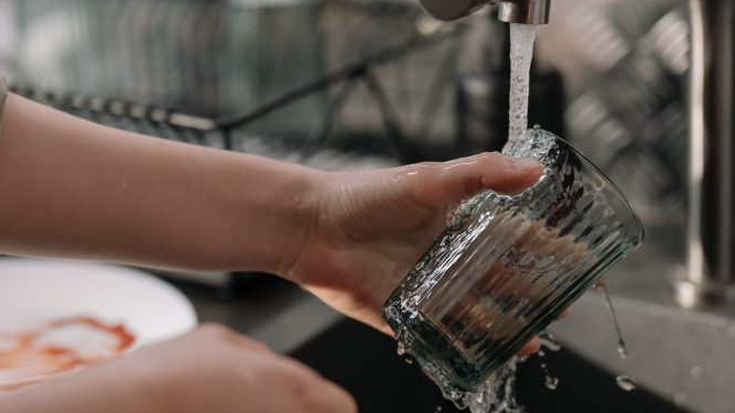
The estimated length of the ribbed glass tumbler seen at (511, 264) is 11 centimetres.
